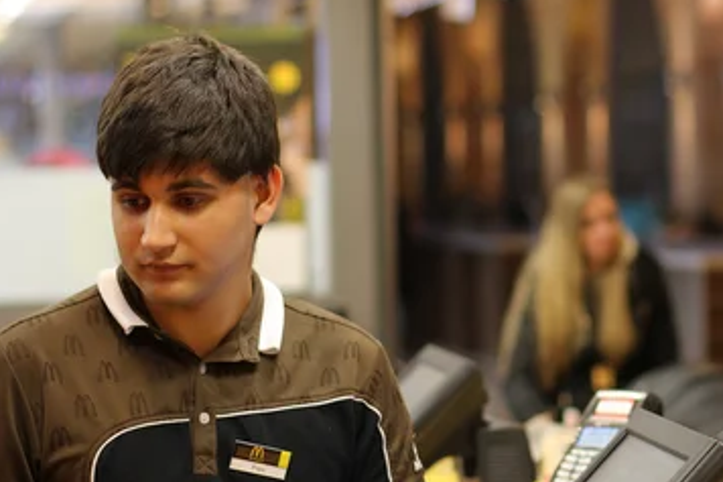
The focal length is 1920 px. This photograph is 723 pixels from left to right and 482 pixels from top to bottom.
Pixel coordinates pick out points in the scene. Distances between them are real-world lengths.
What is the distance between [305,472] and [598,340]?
13.3 feet

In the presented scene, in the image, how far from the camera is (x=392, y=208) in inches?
253

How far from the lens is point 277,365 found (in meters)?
2.01

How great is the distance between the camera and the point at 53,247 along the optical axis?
6307 millimetres

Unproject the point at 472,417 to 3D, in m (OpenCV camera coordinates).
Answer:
(0.20, 0.32, 3.42)

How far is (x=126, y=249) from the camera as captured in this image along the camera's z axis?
6.23 ft

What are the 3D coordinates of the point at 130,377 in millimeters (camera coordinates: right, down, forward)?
(-235, 139, 1964)

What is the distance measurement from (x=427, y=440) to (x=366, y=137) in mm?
3085

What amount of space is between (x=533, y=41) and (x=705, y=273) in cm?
694

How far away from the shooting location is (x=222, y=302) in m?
1.99

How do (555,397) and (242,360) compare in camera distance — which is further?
(555,397)

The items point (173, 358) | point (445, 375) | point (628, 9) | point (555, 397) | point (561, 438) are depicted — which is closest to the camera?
point (173, 358)

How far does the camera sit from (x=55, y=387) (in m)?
1.93

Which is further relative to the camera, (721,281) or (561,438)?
(721,281)

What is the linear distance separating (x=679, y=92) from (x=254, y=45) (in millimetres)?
9165

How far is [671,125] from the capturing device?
52.0ft

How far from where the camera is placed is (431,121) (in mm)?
22811

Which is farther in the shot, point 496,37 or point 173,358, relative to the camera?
point 496,37

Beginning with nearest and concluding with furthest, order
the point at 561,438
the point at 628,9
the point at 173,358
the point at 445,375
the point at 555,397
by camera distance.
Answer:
the point at 173,358 → the point at 445,375 → the point at 561,438 → the point at 555,397 → the point at 628,9

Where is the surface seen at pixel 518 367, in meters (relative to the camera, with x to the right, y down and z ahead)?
(0.49, 0.39, 5.97)

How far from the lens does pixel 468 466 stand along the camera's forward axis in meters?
3.39

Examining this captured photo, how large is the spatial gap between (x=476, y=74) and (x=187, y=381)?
62.1 feet

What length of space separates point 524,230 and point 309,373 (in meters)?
15.7
